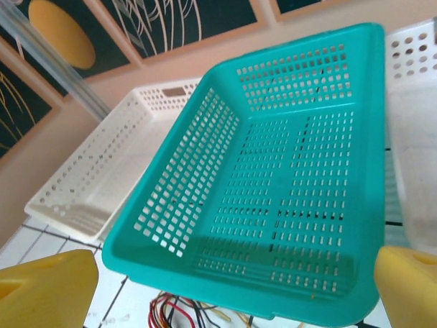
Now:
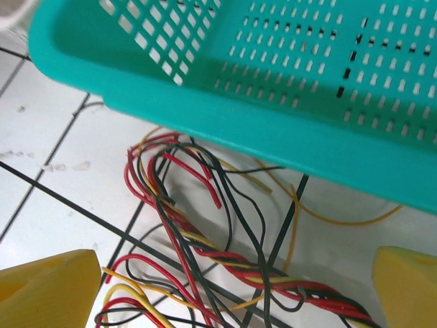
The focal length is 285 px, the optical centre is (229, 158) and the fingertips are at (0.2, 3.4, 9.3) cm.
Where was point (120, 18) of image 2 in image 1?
[144, 230]
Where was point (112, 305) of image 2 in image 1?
out of view
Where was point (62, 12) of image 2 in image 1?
[117, 236]
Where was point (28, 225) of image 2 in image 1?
out of view
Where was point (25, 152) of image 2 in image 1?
[92, 312]
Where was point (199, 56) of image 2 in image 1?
[192, 236]
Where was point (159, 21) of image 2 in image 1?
[165, 225]
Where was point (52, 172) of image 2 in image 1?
[106, 325]
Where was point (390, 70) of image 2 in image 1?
[298, 230]
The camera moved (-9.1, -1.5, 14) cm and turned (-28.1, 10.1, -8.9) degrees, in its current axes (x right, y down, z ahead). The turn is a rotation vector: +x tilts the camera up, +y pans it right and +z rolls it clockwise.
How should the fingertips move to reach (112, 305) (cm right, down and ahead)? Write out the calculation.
Match in image 1: out of view, so can't triangulate
Estimated depth: about 18.2 cm
Right of the camera: about -7.6 cm
Down from the camera: about 9.5 cm
From the fingertips = (right, down, depth) - fingertips = (-7.6, 9.5, 18.2) - (0.2, 3.4, 9.3) = (-7.8, 6.1, 8.9) cm
If I closed now, would that point be between the fingertips? no
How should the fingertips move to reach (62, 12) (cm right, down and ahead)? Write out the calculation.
Match in image 1: (117, 236)
Lens distortion: too large to triangulate
Estimated depth: about 13.1 cm
Right of the camera: about -7.8 cm
Down from the camera: about -6.8 cm
From the fingertips = (right, down, depth) - fingertips = (-7.8, -6.8, 13.1) - (0.2, 3.4, 9.3) = (-8.0, -10.2, 3.8) cm
If I closed now, would that point be between the fingertips? no
